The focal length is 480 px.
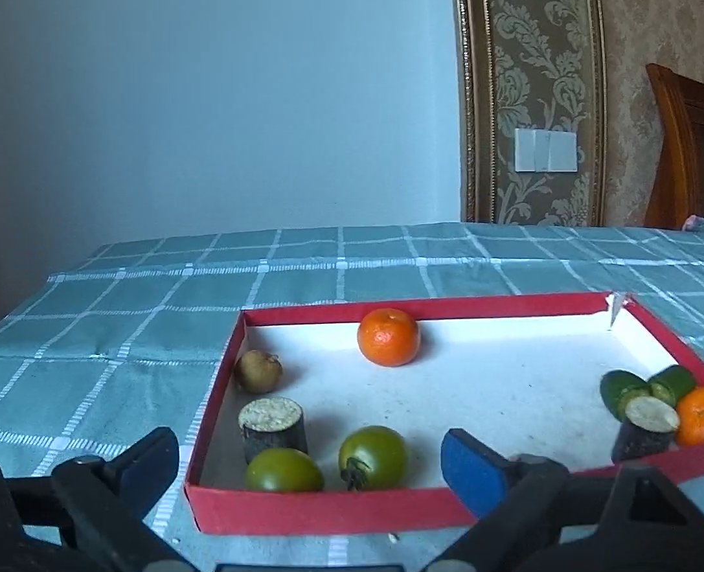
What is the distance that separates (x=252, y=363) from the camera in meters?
0.301

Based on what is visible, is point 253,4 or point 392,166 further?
point 392,166

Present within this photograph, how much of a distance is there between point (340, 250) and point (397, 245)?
0.244ft

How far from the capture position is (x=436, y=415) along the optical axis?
28.4 centimetres

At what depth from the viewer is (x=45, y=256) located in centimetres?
79.1

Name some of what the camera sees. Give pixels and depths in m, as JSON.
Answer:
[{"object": "red tray", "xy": [325, 513], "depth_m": 0.188}]

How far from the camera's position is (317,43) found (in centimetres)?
81.6

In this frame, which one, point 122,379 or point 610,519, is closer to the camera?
point 610,519

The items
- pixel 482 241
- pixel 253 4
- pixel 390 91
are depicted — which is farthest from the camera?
pixel 390 91

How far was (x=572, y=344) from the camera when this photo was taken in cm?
35.8

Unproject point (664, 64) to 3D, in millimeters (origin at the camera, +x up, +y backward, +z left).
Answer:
(635, -1050, -895)

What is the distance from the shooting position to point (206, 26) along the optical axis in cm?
75.5

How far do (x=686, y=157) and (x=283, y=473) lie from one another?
1265 millimetres

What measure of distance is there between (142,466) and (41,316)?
439 mm

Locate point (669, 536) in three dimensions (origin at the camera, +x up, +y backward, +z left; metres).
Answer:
(-0.040, -0.059, -0.054)

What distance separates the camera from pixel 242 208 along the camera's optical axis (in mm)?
883

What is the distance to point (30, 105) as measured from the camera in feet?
2.292

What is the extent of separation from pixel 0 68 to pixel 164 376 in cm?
76.6
